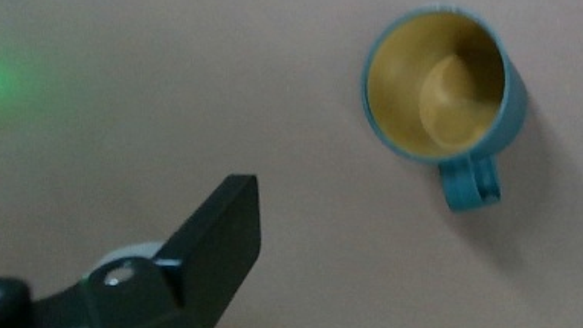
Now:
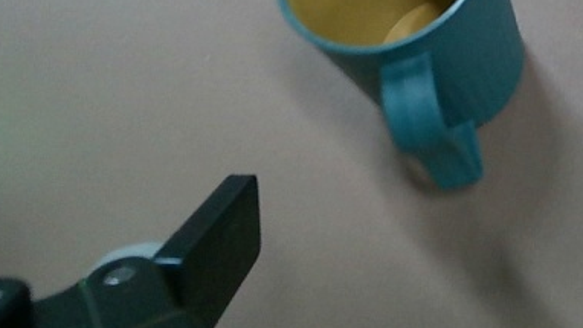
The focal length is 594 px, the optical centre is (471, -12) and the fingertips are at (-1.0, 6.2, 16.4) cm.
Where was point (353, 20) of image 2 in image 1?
[403, 91]
